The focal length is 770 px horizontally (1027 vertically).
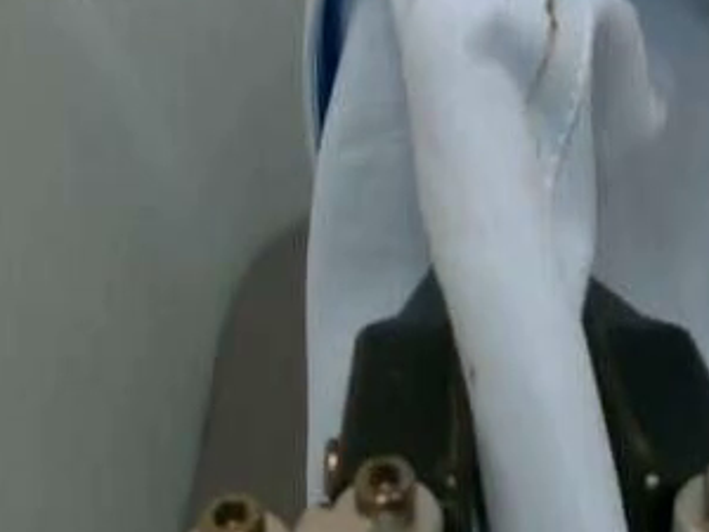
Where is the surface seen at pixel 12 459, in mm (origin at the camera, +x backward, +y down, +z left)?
(-566, 105, 243)

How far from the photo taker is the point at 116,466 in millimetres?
659

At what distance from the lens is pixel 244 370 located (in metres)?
0.77

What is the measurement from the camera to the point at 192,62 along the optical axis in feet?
2.35

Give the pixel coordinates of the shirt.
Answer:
(518, 367)

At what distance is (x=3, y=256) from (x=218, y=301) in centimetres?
24.6

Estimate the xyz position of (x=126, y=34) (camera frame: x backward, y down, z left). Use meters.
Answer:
(-0.703, -0.151, 0.198)

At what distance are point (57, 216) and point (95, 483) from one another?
166mm

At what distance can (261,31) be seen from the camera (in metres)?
0.70

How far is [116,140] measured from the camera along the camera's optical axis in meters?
0.71

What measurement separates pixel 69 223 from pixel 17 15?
12.7 centimetres

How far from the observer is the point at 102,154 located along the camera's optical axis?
706mm

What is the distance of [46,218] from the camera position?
636 millimetres

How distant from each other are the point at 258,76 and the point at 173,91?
0.08 m

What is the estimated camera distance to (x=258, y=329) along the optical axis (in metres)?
0.78
